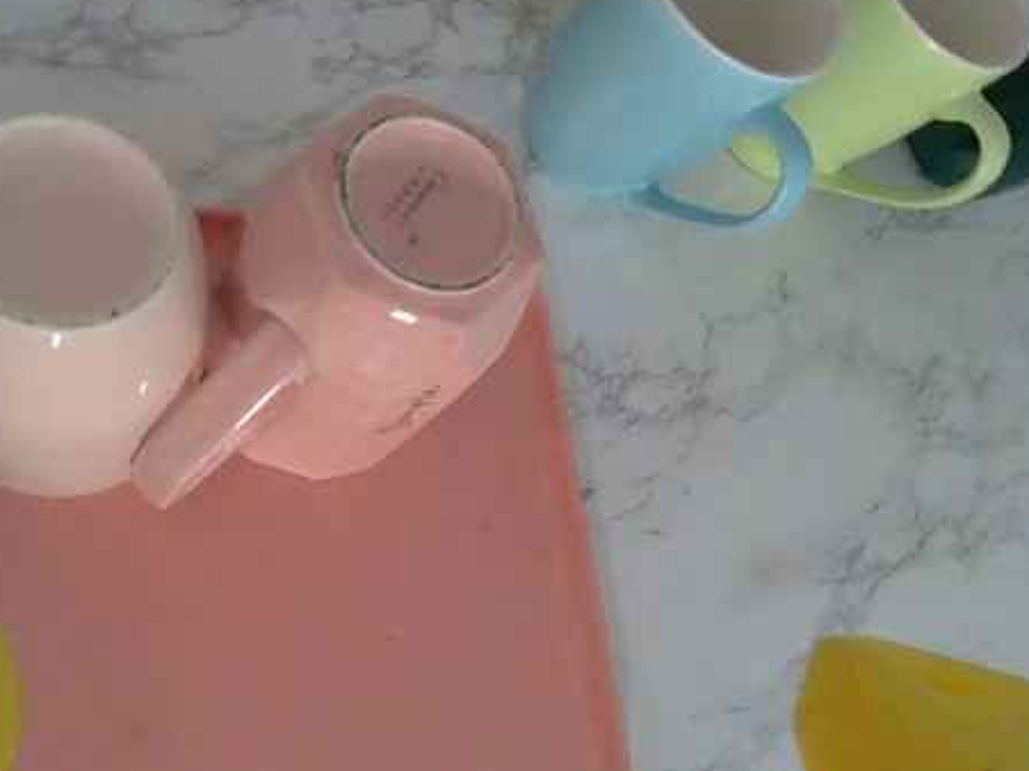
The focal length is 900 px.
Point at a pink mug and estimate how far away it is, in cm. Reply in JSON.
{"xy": [393, 290], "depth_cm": 20.0}
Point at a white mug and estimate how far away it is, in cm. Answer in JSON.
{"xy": [53, 299], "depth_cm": 18.2}
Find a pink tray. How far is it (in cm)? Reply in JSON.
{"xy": [245, 769], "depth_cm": 26.4}
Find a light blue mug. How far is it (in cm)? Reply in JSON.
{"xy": [678, 51], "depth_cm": 28.2}
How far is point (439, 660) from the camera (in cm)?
29.3
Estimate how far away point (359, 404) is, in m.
0.230
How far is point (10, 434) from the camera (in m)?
0.214
